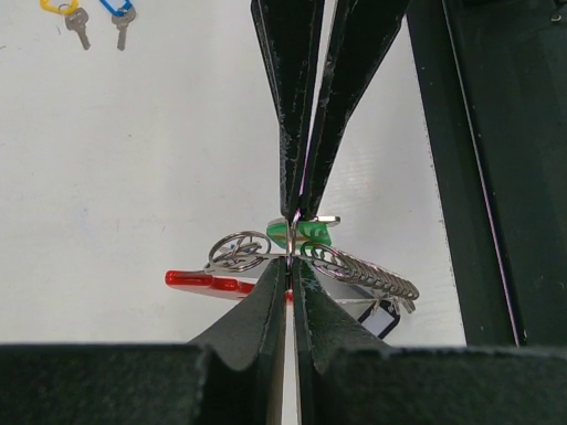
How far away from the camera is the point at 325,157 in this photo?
12.3 cm

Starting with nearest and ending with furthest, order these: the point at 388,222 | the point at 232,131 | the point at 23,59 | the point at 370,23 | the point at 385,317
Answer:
the point at 370,23, the point at 385,317, the point at 388,222, the point at 232,131, the point at 23,59

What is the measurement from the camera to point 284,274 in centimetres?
13.2

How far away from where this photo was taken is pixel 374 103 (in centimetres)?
36.3

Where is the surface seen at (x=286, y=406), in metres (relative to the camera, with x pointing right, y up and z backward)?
(0.001, -0.047, -0.104)

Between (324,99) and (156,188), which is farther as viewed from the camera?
(156,188)

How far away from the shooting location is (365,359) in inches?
1.31

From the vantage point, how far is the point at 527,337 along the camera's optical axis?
11.34 inches

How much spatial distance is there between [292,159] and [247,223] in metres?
0.233

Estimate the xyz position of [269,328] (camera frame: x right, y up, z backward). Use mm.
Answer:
(-3, -23, -87)

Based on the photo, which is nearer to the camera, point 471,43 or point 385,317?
point 385,317

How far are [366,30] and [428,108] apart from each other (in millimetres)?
280

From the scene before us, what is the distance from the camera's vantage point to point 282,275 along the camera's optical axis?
129mm

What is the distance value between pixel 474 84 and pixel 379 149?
0.310 ft

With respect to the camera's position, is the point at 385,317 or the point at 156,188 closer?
the point at 385,317

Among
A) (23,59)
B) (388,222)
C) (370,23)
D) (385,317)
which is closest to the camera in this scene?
(370,23)

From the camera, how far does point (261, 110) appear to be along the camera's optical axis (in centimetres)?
38.0

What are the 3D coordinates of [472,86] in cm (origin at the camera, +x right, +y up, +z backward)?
(15.4, 10.3, -34.9)

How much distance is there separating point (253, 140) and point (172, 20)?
160 millimetres

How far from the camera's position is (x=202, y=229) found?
1.177 feet

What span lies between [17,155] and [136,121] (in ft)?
0.403

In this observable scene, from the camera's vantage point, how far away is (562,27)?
34.4 centimetres

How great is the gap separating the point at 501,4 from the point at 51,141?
0.421m
